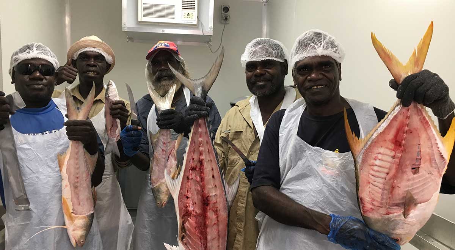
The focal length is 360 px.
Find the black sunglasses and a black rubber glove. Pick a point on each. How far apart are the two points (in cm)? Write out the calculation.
Black sunglasses: at (33, 68), depth ≈ 133.5 cm
Black rubber glove: at (172, 121), depth ≈ 144.6 cm
Difference in the image plane ≈ 53.0 cm
Depth difference = 144.6 - 133.5 = 11.1 cm
Total distance = √(difference in the image plane² + depth difference²) = √(53.0² + 11.1²) = 54.1 cm
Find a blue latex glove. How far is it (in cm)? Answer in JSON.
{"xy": [130, 140], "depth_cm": 153.5}
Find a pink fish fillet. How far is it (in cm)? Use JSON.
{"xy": [78, 178], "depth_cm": 135.2}
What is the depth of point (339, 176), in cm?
108.8
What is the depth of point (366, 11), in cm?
164.0
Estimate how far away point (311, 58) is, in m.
1.146
